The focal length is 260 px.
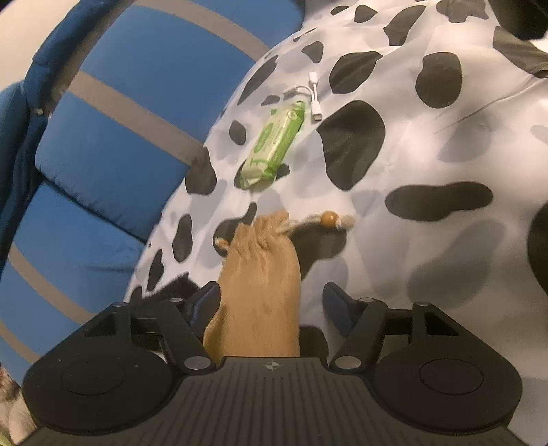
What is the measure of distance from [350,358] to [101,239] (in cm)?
47.3

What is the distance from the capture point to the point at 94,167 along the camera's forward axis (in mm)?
353

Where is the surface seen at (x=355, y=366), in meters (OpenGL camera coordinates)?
(0.022, -0.036, -0.058)

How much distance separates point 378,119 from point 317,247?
110mm

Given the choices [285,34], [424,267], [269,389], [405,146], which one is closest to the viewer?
[269,389]

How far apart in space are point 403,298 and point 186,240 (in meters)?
0.28

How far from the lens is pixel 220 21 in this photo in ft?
1.09

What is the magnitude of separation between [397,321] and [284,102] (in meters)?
0.29

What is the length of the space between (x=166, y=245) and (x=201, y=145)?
0.570ft

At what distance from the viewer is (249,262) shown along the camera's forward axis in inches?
7.27

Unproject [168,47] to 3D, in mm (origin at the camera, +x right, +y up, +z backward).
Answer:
(-176, 310, -326)

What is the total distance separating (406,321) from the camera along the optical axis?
8.8 cm

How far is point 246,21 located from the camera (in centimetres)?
34.7

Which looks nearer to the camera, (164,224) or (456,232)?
(456,232)

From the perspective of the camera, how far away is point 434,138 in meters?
0.13

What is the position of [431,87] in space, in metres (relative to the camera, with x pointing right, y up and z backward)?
(0.114, 0.101, -0.135)

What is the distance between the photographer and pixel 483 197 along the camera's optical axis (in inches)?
3.90

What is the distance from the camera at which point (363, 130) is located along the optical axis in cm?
18.0

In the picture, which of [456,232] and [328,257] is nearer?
[456,232]

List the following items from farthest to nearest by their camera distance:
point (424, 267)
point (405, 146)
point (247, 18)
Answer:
1. point (247, 18)
2. point (405, 146)
3. point (424, 267)

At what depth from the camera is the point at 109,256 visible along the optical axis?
395mm

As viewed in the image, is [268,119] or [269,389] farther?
[268,119]

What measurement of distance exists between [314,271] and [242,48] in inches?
15.98
